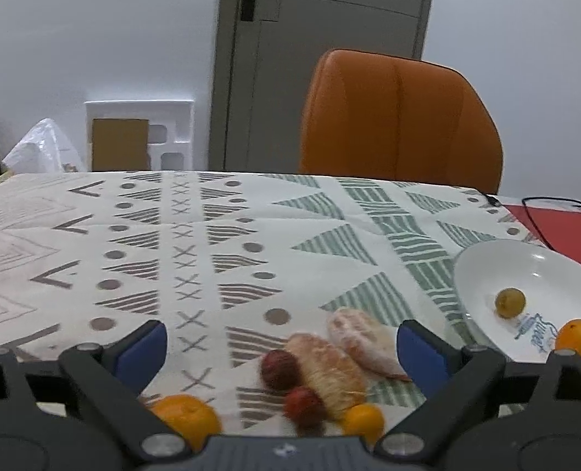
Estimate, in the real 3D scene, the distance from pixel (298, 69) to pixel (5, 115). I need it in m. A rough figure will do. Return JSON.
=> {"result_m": 1.3}
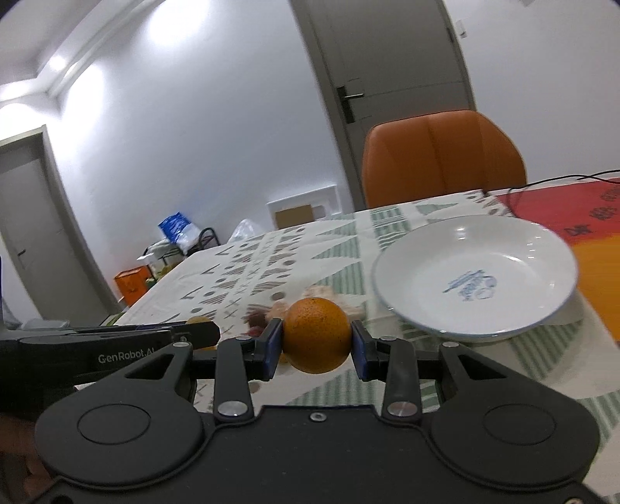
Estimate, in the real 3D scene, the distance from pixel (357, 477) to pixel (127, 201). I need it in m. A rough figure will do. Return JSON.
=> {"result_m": 2.6}
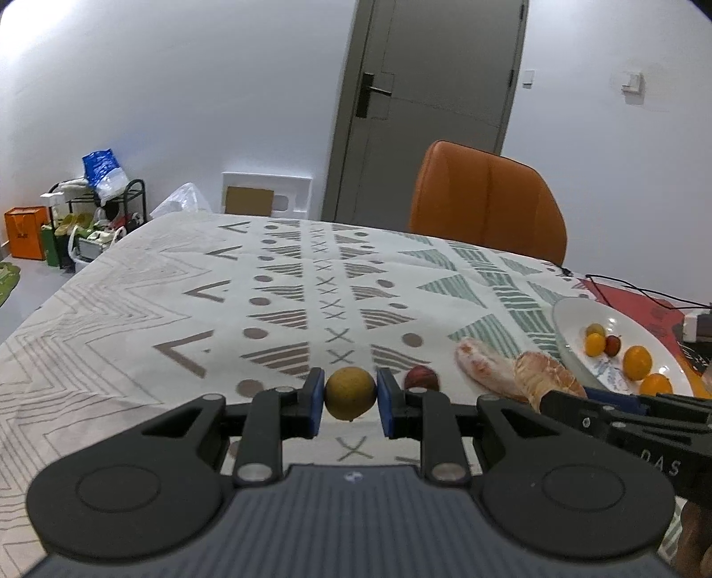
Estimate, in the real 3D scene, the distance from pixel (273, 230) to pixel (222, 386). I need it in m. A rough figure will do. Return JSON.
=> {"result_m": 0.3}
